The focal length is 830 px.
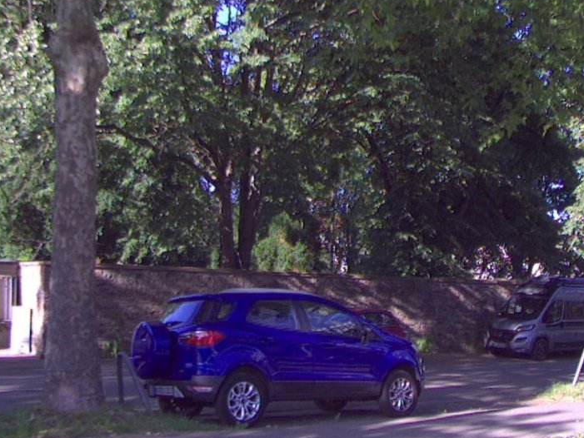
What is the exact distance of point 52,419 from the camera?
27.1 ft

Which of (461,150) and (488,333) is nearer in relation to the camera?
(461,150)

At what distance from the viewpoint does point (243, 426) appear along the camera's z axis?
9.48 m

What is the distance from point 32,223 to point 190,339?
54.6 ft

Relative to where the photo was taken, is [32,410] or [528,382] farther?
[528,382]

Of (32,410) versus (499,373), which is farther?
(499,373)

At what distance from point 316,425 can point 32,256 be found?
57.2ft

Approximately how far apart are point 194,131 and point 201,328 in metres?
12.6

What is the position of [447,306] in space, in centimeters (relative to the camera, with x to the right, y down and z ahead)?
(528, 287, 2774)

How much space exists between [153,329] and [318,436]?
275 cm

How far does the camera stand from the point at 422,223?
94.6ft

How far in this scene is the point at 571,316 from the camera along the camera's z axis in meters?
27.2

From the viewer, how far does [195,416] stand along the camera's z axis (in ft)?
32.9

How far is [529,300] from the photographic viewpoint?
29.0 meters

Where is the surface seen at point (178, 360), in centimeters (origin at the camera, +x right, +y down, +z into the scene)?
(-134, 162, 976)

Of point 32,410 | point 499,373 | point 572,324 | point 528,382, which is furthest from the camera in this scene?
point 572,324

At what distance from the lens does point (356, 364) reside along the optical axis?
10667mm

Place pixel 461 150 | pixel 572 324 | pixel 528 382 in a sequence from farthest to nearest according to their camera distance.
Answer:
pixel 572 324 > pixel 461 150 > pixel 528 382

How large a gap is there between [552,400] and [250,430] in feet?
17.7

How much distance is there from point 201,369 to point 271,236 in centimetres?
2283

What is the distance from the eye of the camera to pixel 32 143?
2475cm

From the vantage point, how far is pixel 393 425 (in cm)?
874

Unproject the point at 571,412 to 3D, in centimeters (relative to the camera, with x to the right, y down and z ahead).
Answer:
(348, 230, 999)
